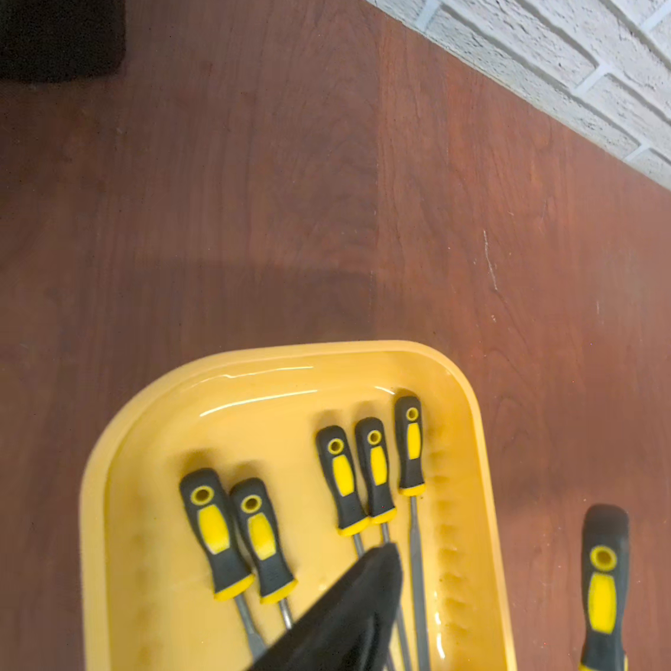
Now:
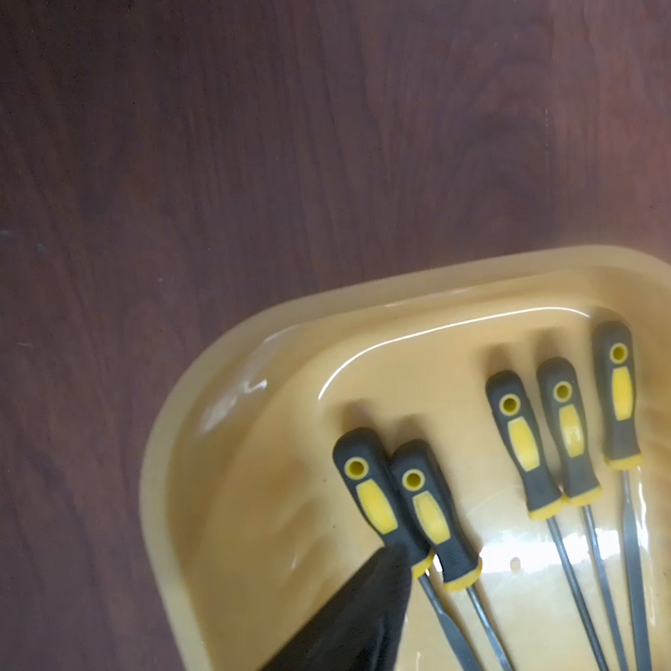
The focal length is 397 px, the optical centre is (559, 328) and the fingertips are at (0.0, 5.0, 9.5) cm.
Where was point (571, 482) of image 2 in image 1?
[375, 505]
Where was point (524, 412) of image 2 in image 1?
[345, 452]
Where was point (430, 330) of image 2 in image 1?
[278, 395]
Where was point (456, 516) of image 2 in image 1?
[279, 538]
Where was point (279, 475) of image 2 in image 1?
[129, 502]
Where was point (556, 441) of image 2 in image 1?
[365, 475]
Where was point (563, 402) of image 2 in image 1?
[374, 444]
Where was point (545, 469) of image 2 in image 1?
[356, 495]
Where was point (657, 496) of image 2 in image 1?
[435, 516]
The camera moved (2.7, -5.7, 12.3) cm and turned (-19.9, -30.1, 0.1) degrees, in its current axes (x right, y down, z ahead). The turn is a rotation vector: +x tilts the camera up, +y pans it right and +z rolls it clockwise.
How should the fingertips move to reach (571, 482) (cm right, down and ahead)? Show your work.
In image 1: (375, 505)
Lens distortion: small
Without the rotation = (375, 505) rotated by (19.9, 30.1, -0.1) degrees = (603, 346)
Parallax in y = 346 - 482 = -136 px
Pixels from centre = 346 - 328 = 18 px
Depth = (focal length · move down - pixels from centre · move ahead) / parallax = (397 · (-5.7) - 18 · 12.3) / (-136) = (-2262.9 - 221.4) / (-136) = -2484.3 / (-136) = 18.3 cm
Right of the camera ≈ 0.6 cm
Down from the camera ≈ 6.6 cm
From the fingertips = (right, down, depth) - fingertips = (0.6, 6.6, 18.3) - (0.0, 5.0, 9.5) = (0.6, 1.6, 8.8) cm
Would the fingertips close on that exact spot? no
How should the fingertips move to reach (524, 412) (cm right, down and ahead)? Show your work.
In image 1: (345, 452)
Lens distortion: small
Without the rotation = (345, 452) rotated by (19.9, 30.1, -0.1) degrees = (577, 302)
Parallax in y = 302 - 412 = -110 px
Pixels from centre = 302 - 328 = -26 px
Depth = (focal length · move down - pixels from centre · move ahead) / parallax = (397 · (-5.7) - (-26) · 12.3) / (-110) = (-2262.9 - (-319.8)) / (-110) = -1943.1 / (-110) = 17.7 cm
Right of the camera ≈ -1.6 cm
Down from the camera ≈ 3.5 cm
From the fingertips = (right, down, depth) - fingertips = (-1.6, 3.5, 17.7) - (0.0, 5.0, 9.5) = (-1.6, -1.5, 8.2) cm
Would the fingertips close on that exact spot? no
